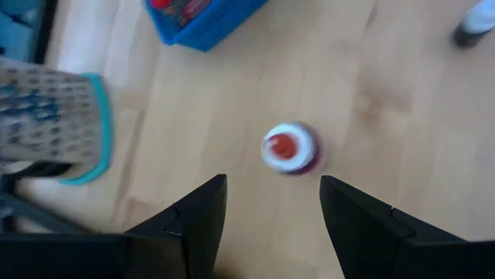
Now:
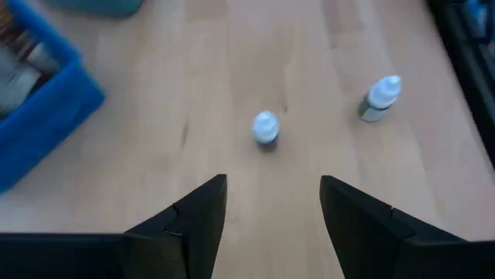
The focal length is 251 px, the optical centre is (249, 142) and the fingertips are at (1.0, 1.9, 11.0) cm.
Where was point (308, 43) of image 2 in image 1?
out of view
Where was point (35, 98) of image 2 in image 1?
out of view
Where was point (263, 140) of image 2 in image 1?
[473, 29]
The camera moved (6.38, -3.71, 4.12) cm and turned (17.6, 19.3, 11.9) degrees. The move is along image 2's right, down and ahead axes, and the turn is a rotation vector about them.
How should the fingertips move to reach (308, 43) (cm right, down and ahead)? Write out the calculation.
In image 1: out of view, so can't triangulate
Estimated depth ≈ 23.5 cm
Right of the camera = (x − centre x) × depth / focal length = (308 − 249) × 23.5 / 251 = 5.5 cm
Down from the camera = (y − centre y) × depth / focal length = (43 − 142) × 23.5 / 251 = -9.3 cm
Offset = (right, down, depth) − fingertips = (5.5, -9.3, 23.5) − (1.0, 1.9, 11.0) = (4.5, -11.2, 12.5) cm
Between the fingers? no
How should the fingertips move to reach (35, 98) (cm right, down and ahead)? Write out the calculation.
In image 1: out of view, so can't triangulate
Estimated depth ≈ 17.9 cm
Right of the camera ≈ -15.5 cm
Down from the camera ≈ -3.1 cm
Offset = (right, down, depth) − fingertips = (-15.5, -3.1, 17.9) − (1.0, 1.9, 11.0) = (-16.5, -5.0, 6.9) cm
Between the fingers? no
